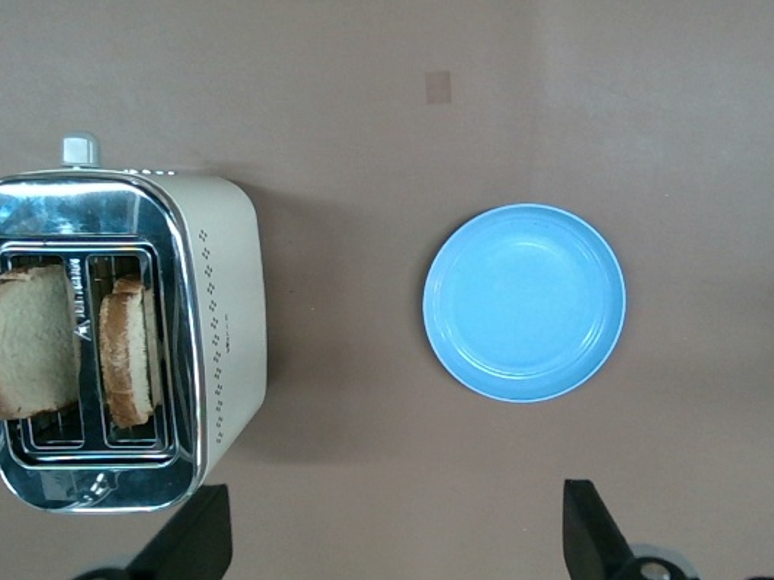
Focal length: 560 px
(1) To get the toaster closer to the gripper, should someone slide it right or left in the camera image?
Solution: right
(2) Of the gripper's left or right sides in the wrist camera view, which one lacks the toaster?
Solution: right
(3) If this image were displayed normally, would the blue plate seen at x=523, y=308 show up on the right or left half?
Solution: right
